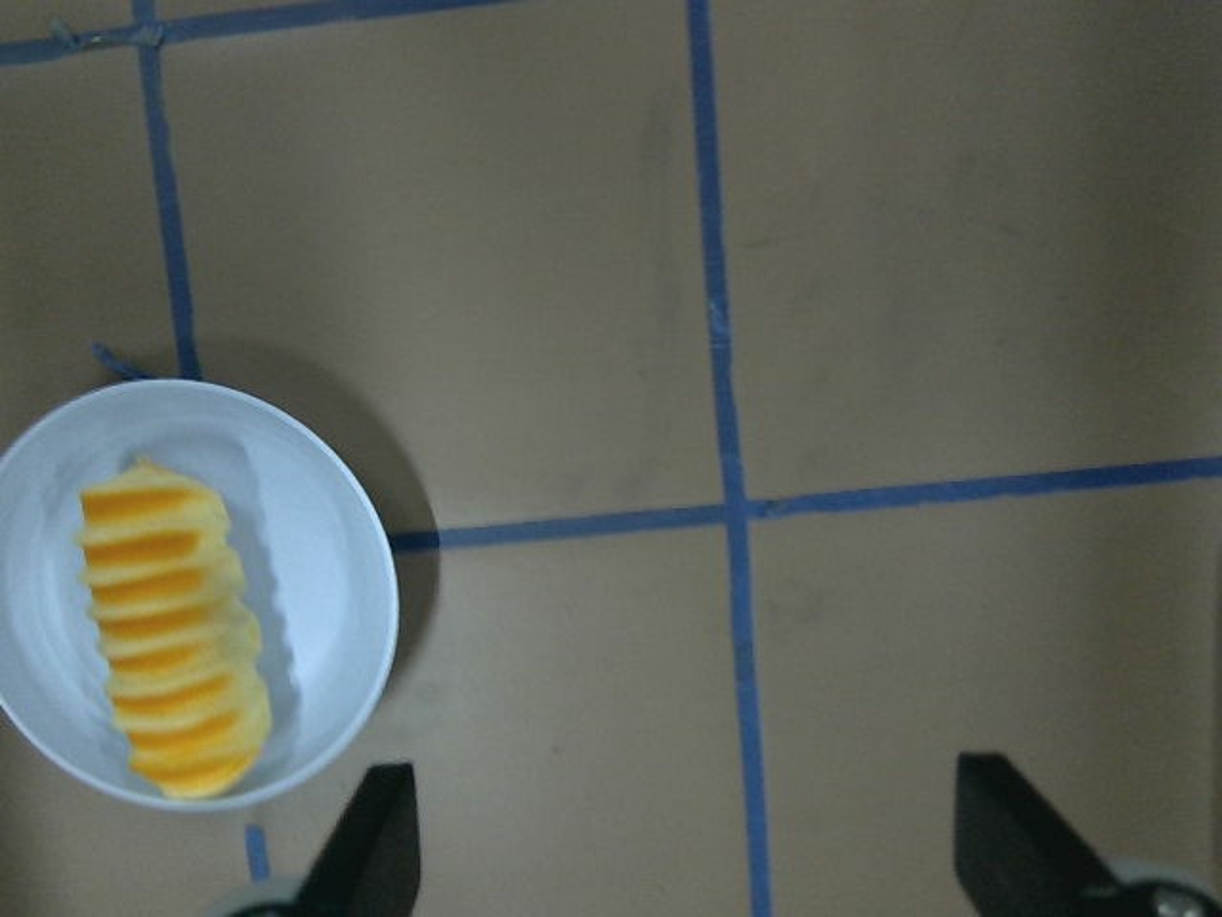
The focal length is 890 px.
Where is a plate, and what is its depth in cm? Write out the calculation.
Position in the image: (308, 535)
Opposite edges: (199, 383), (199, 810)
Apparent size = 810 - 383 = 427 px
True size ~ 21.2 cm
Depth = focal length * true size / apparent size = 890 * 21.2 / 427 = 44.2 cm
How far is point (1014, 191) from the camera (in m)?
0.42
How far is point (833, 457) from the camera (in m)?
0.44
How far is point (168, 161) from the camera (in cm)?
41.9
